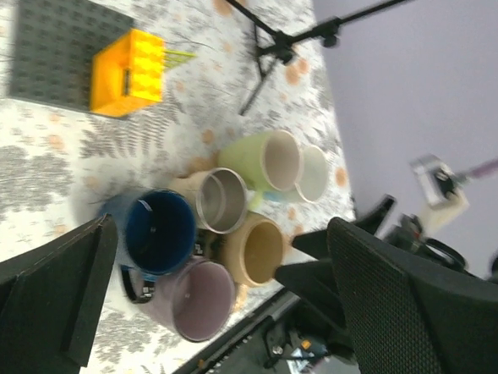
Is it false that the yellow block at (127, 74) sits left of the photo's centre?
no
Which way would a fan aimed from the pale green mug at the yellow block at (127, 74) push the air, right or left as seen by the camera?
left
